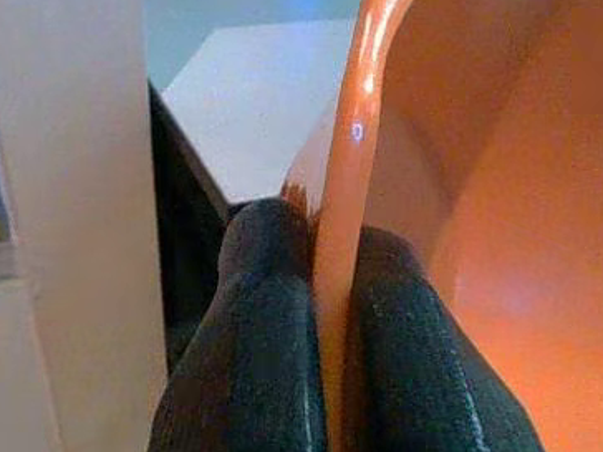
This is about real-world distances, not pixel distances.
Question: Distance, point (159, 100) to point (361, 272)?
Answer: 376 mm.

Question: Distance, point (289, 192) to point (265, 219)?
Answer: 24 mm.

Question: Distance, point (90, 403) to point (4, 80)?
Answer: 285 mm.

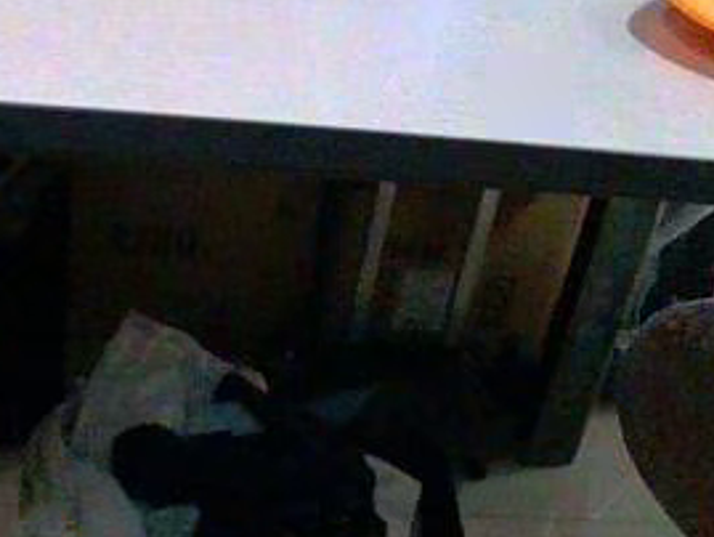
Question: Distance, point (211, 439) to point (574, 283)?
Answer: 531 mm.

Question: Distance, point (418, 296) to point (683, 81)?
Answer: 878 mm.

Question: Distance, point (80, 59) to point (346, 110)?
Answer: 94 mm.

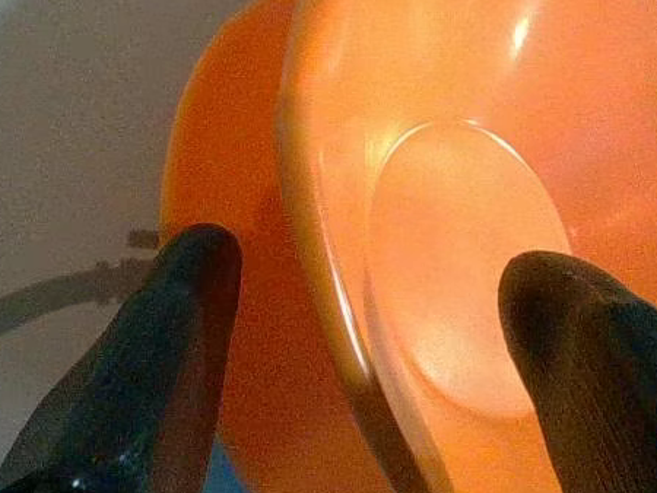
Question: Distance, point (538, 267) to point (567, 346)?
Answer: 16 mm.

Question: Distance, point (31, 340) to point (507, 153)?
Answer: 147 mm.

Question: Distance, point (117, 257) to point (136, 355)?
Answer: 57 mm.

